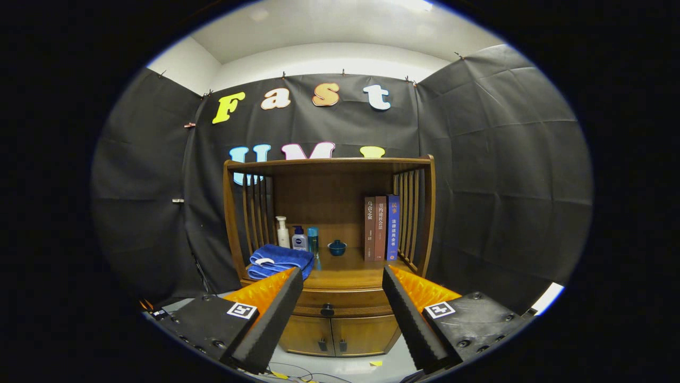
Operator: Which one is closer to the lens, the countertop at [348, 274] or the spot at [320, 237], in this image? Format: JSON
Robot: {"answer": "countertop at [348, 274]"}
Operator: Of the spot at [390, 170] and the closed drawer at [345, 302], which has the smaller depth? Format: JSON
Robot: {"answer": "closed drawer at [345, 302]"}
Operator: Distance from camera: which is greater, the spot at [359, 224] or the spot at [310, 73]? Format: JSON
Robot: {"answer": "spot at [310, 73]"}
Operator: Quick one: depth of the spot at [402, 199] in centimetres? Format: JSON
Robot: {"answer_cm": 61.4}
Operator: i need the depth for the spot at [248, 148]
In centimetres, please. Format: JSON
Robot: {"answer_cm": 102.8}
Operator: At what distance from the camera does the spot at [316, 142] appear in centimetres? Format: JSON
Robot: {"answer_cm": 108.5}
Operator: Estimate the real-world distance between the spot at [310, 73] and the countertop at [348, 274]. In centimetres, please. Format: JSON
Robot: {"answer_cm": 161.4}
